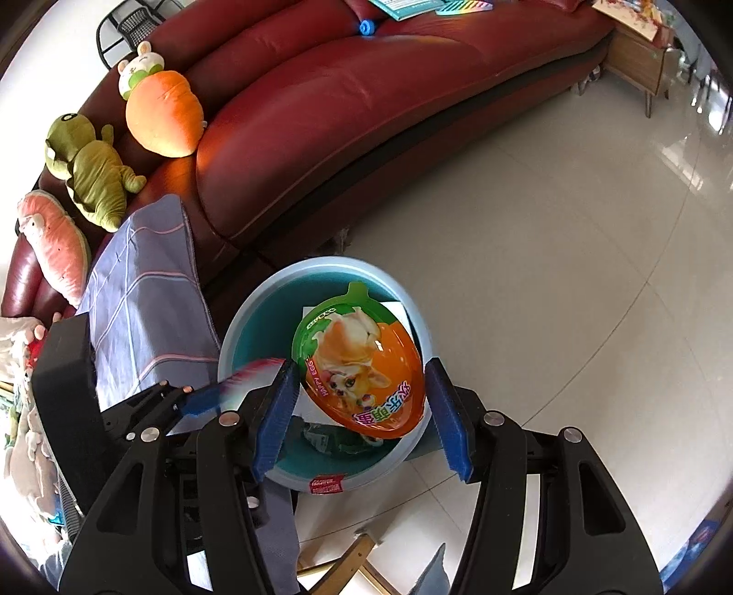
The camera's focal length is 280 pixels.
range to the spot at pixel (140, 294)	30.6 cm.
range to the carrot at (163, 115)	53.2 cm.
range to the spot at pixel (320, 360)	10.6 cm.
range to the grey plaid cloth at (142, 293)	30.7 cm.
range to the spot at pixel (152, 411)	14.0 cm.
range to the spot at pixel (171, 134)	57.8 cm.
